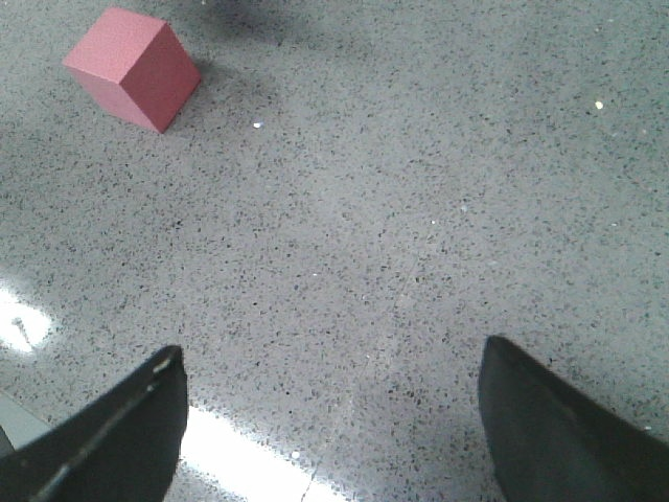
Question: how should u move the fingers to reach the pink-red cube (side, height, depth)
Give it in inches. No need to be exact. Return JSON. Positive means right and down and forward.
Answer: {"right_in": -6, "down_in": -2, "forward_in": 11}

